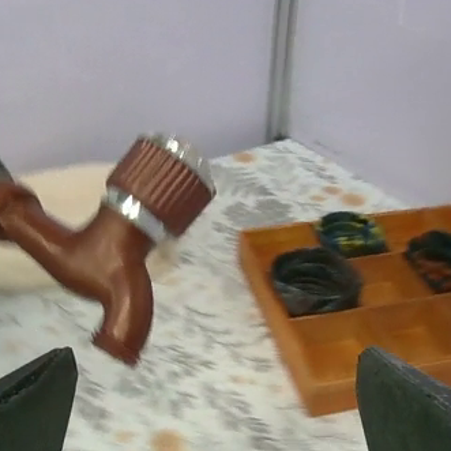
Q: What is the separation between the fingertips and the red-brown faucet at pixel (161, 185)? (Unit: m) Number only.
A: 0.074
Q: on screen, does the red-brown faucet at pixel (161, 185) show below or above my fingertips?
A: above
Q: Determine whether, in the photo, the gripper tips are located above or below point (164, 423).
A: above
